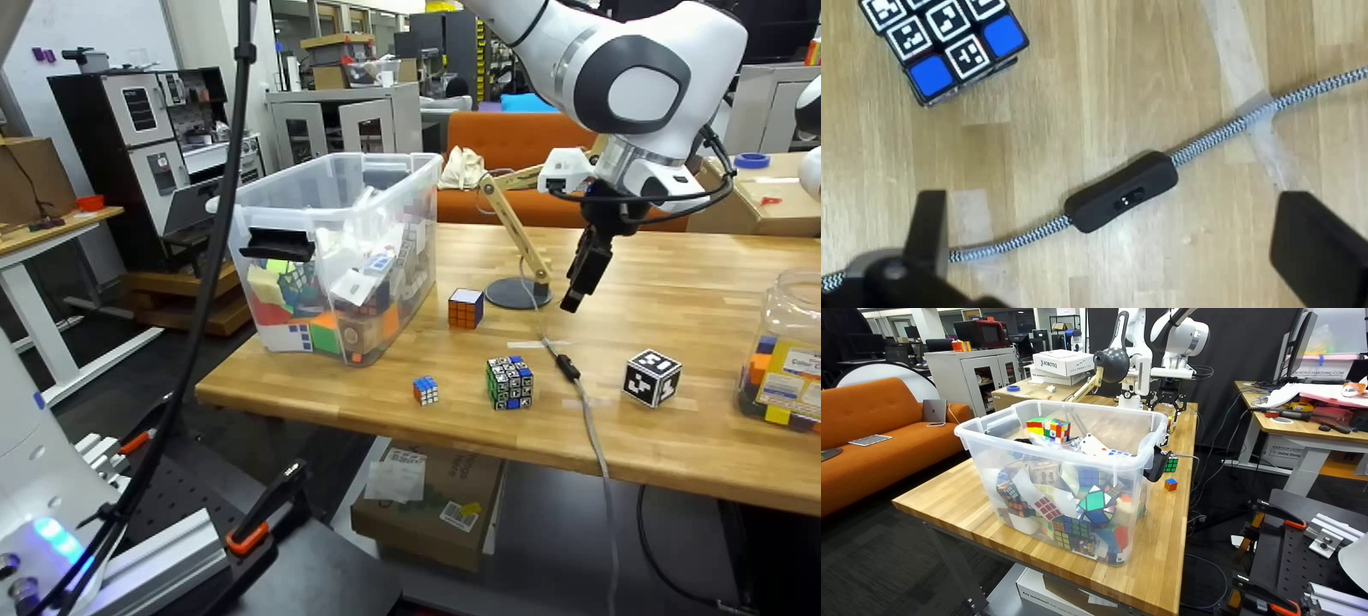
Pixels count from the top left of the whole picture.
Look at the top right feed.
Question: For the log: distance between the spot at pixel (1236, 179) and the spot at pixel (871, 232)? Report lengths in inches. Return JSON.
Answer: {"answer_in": 7.8}

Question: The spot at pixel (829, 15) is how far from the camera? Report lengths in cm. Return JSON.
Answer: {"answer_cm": 29.6}

